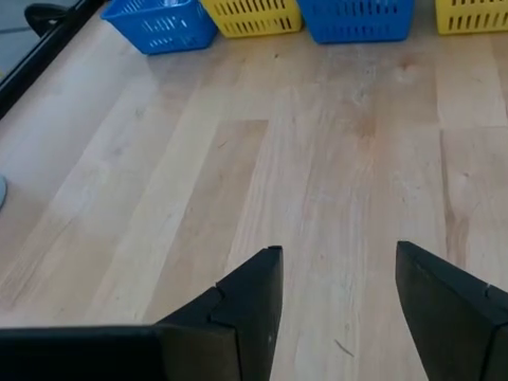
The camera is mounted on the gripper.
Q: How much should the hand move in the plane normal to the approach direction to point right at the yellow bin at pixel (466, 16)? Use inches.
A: The in-plane displacement from the gripper axis to the yellow bin at pixel (466, 16) amounts to 4.8 in to the right and 3.9 in up.
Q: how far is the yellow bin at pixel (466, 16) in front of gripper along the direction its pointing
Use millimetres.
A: 219 mm.
